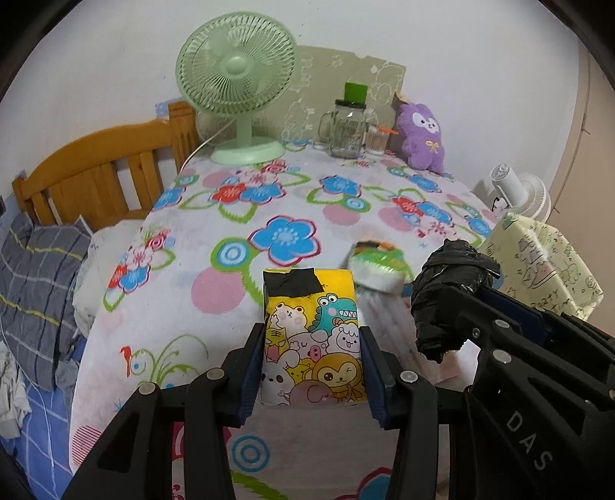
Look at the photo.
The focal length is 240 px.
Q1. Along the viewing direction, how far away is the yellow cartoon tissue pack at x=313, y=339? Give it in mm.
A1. 104 mm

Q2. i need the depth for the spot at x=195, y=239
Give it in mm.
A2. 266 mm

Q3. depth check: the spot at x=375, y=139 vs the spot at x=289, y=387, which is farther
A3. the spot at x=375, y=139

